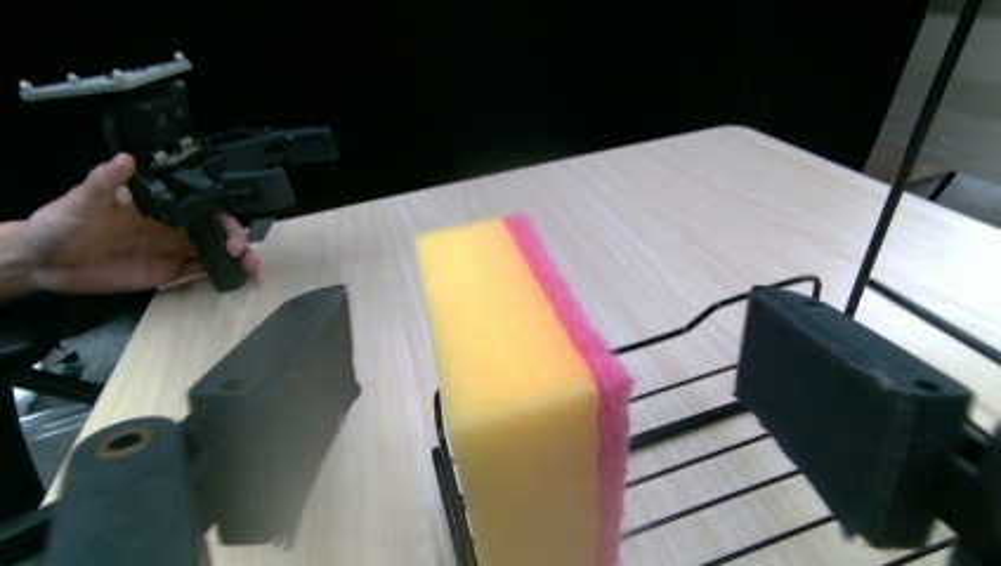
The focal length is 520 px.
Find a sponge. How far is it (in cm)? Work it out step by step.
Pixel: (532, 378)
Edge pixels: (442, 409), (628, 378)
Apparent span = √((628 - 442)² + (409 - 378)²) = 189 px
Real span ≈ 3.1 cm
Depth = focal length × real span / apparent span = 520 × 3.1 / 189 = 8.5 cm
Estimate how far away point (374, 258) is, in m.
0.41
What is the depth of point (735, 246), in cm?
36.6
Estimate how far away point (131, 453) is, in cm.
5.8
